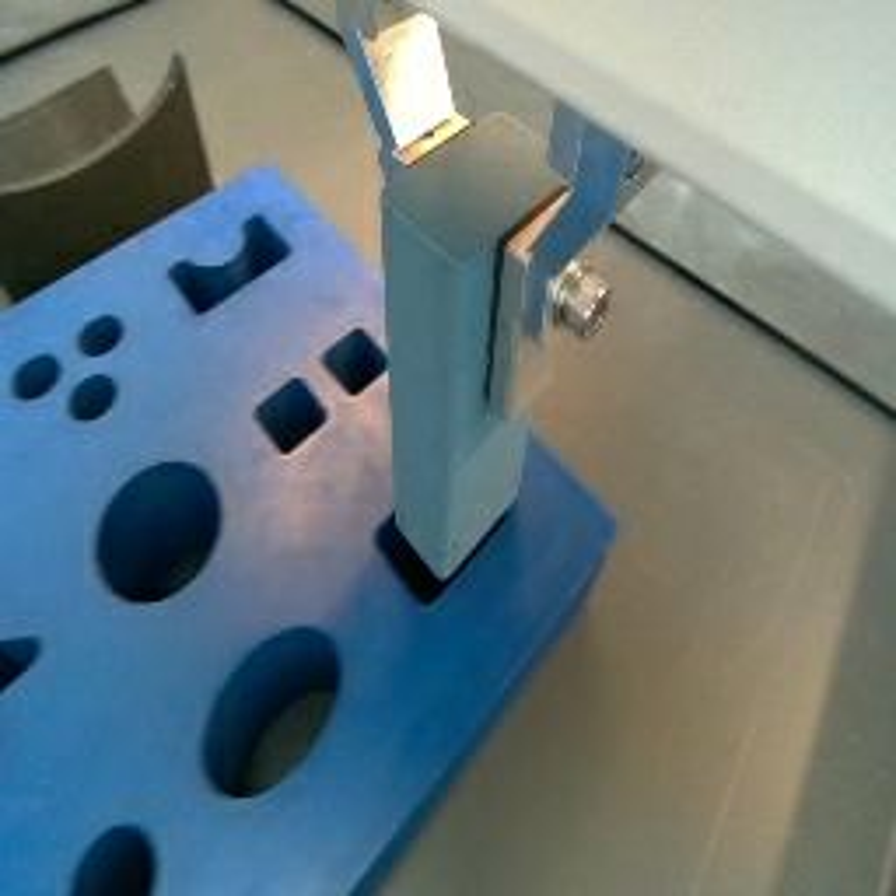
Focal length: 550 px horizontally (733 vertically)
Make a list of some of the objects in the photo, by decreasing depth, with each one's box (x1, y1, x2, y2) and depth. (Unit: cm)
1. gray curved part: [0, 66, 133, 186]; 33.3 cm
2. gray curved part: [0, 56, 210, 301]; 27.0 cm
3. blue block with holes: [0, 168, 612, 896]; 17.0 cm

